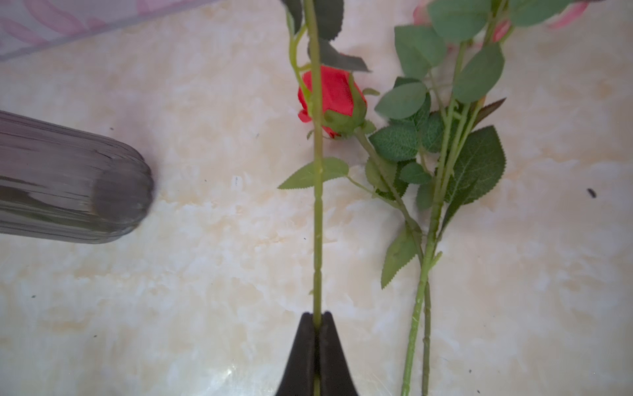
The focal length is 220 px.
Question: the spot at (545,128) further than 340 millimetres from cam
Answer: no

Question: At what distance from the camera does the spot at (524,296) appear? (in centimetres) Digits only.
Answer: 15.9

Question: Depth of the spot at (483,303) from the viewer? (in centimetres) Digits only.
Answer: 16.4

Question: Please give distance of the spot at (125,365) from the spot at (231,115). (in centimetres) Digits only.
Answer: 25.6

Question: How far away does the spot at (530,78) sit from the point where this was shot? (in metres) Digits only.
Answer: 0.182

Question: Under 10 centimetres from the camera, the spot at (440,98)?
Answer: no

